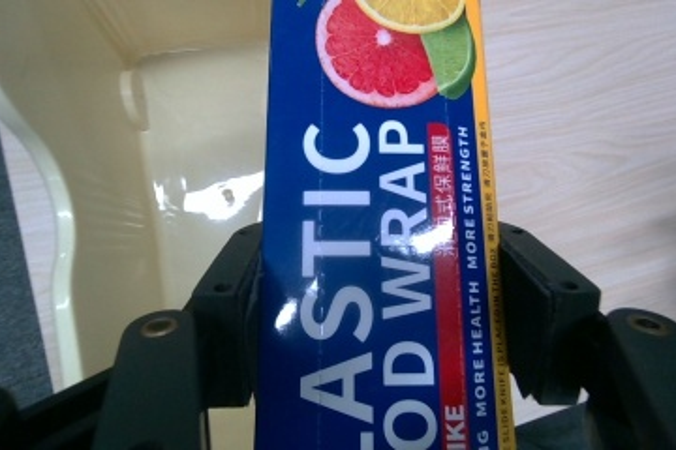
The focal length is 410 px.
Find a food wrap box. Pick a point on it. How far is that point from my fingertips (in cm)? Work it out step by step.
Where the fingertips would meet: pixel (372, 252), depth ≈ 11.4 cm
Food wrap box: pixel (384, 372), depth ≈ 8.2 cm
Ahead = object depth - fingertip depth = 8.2 - 11.4 = -3.2 cm
Right of the fingertips ≈ 0.0 cm
Down from the fingertips ≈ 2.2 cm
Distance = sqrt(ahead^2 + right^2 + down^2) = sqrt((-3.2)^2 + 0.0^2 + 2.2^2) = 3.9 cm
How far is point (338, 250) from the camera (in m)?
0.087
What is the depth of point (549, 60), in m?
0.444
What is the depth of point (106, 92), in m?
0.309
